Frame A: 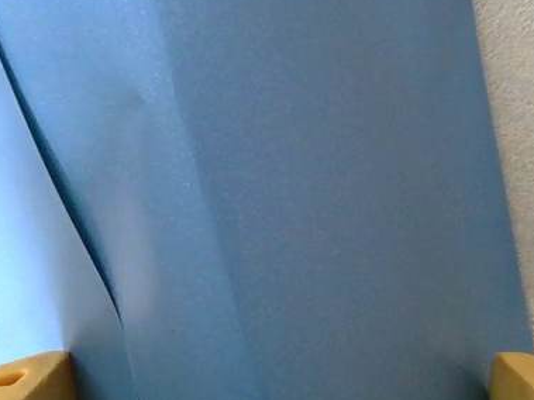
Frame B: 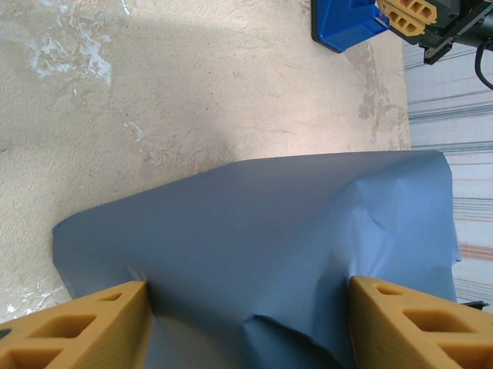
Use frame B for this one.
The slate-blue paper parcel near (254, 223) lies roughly 22 millimetres from the fingertips.
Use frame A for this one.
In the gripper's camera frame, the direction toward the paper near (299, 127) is up.
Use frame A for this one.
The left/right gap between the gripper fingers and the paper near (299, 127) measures 2 millimetres right.
